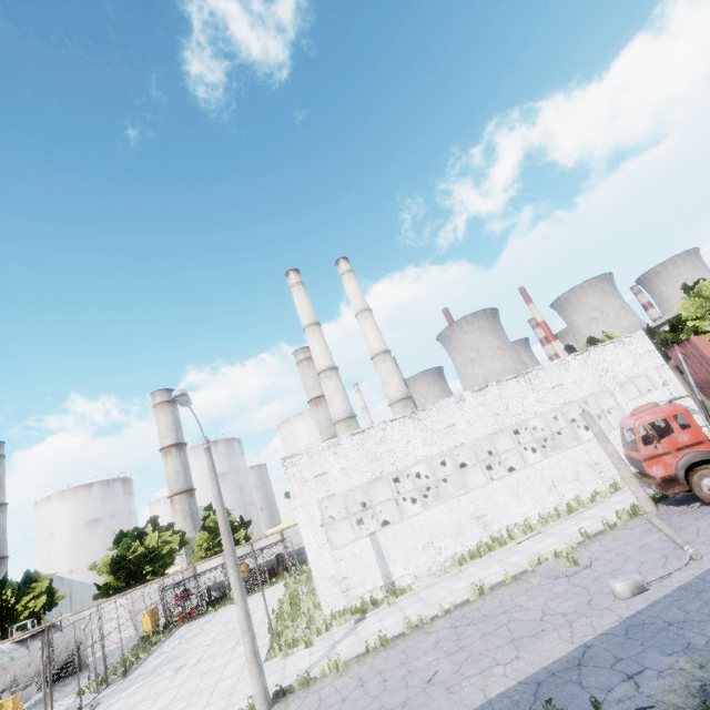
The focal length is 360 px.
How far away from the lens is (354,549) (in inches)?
708

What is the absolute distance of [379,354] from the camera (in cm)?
4322

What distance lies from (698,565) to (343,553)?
44.5 ft

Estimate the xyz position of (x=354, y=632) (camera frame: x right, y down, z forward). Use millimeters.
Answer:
(-23, 11284, 14414)

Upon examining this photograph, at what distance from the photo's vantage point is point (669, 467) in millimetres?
13562

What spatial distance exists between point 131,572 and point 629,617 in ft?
142

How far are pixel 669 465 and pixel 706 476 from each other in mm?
1097

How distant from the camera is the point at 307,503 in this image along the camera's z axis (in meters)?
18.6

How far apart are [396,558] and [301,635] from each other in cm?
547

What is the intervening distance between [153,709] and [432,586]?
12.6 metres

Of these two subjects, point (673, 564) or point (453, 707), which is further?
point (673, 564)

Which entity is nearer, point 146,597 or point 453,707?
point 453,707

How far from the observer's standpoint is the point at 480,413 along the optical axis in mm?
21547

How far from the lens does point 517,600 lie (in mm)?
11875

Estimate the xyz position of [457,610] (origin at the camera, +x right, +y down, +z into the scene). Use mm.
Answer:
(3710, 9246, 12836)

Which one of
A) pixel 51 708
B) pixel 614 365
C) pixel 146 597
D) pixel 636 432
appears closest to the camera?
pixel 636 432

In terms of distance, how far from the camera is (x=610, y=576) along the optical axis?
36.5 ft

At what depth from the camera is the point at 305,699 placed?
10.9 metres

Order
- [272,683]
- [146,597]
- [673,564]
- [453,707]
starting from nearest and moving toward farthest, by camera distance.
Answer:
[453,707] < [673,564] < [272,683] < [146,597]

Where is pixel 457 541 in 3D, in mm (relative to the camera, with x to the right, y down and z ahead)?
(5397, 9832, 18672)

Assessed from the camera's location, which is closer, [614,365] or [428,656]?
[428,656]

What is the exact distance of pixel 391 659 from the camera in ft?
37.0

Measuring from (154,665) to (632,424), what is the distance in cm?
2850
